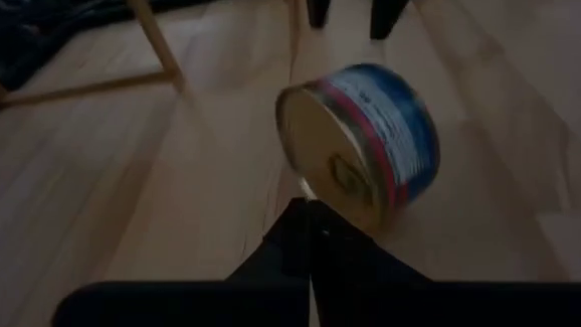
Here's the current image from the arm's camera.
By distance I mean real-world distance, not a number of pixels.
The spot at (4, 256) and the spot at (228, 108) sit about 204 millimetres from each other.
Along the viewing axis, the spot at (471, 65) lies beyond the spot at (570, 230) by 107 millimetres.
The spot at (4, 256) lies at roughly 230 millimetres from the camera.
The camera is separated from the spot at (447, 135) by 227 millimetres.
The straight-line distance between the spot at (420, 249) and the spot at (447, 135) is 92 millimetres.
